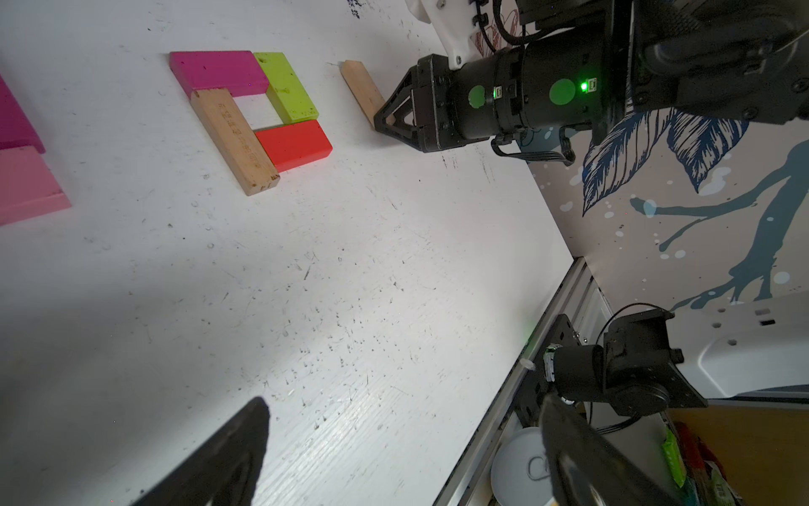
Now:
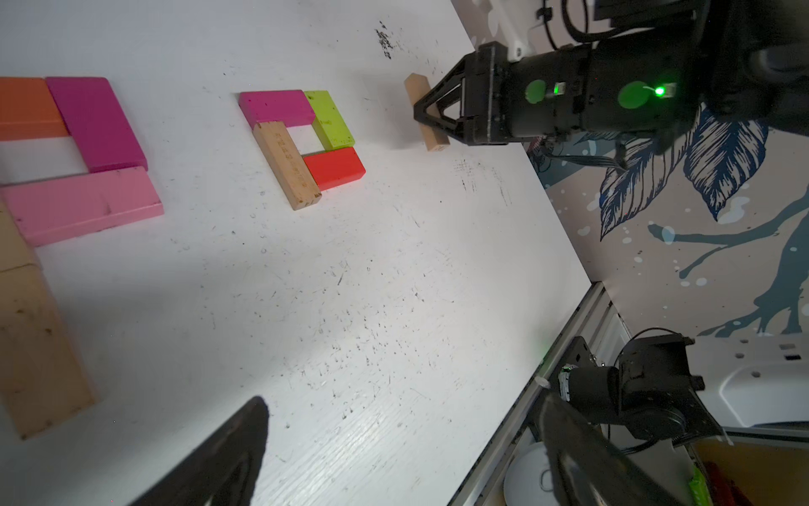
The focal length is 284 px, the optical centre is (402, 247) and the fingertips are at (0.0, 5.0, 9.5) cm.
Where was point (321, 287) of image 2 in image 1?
[284, 284]
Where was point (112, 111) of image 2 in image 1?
out of view
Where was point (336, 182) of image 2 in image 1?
[298, 162]
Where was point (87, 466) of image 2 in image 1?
out of view
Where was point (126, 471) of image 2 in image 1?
out of view
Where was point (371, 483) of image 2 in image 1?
[349, 494]
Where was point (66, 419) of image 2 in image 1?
out of view
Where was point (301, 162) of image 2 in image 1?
[252, 138]
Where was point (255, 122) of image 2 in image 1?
[191, 89]
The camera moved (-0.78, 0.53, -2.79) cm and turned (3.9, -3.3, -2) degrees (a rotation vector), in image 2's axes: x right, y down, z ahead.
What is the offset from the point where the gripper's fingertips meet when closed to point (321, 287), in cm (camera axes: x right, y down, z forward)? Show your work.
Same point in image 1: (284, 284)
Lens distortion: small
With the camera's turn undone = (284, 284) rotated by (-3.9, 3.3, 2) degrees = (300, 299)
Shift in x = 300 - 321 = -21 px
Pixels from centre = 300 - 402 = -102 px
Depth = (focal length * move right - pixels from centre * move ahead) / shift = (284 * (-0.78) - (-102) * (-2.79)) / (-21) = (-221.52 - 284.58) / (-21) = -506.1 / (-21) = 24.1 cm
Right of the camera ≈ -6.9 cm
Down from the camera ≈ 3.2 cm
From the fingertips = (right, down, depth) - fingertips = (-6.9, 3.2, 24.1) - (0.0, 5.0, 9.5) = (-6.9, -1.8, 14.6) cm
Between the fingers? no
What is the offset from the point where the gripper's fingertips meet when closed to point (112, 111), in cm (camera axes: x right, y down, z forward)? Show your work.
Same point in image 1: out of view, so can't triangulate
Estimated depth ≈ 18.6 cm
Right of the camera ≈ -19.1 cm
Down from the camera ≈ -8.4 cm
From the fingertips = (right, down, depth) - fingertips = (-19.1, -8.4, 18.6) - (0.0, 5.0, 9.5) = (-19.1, -13.4, 9.1) cm
Between the fingers? no
